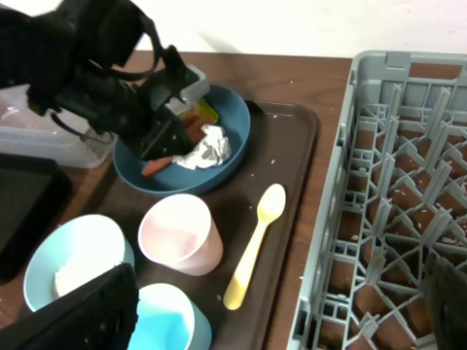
How far is it, along the gripper's heading, from the fingertips to the grey rack located at column 457, row 179 (centimeters)? Answer in JSON.
Answer: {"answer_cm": 27.4}
My fingers vs the grey rack located at column 457, row 179: how far apart, left to right (centimeters)? Answer in JSON. Count right as positive.
Answer: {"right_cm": 22.1}
